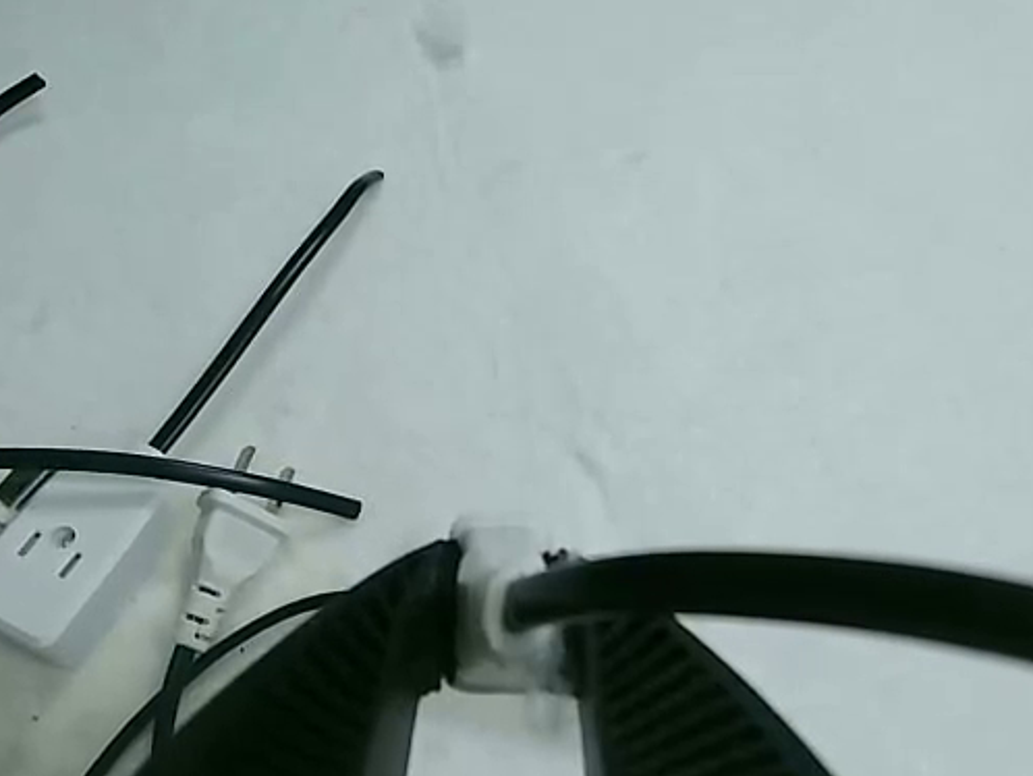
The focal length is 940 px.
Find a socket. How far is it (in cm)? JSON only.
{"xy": [65, 565], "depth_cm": 21.8}
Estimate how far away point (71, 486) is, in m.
0.228
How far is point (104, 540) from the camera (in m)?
0.222
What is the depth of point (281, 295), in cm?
27.1
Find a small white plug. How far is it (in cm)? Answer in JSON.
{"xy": [239, 534], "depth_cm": 22.8}
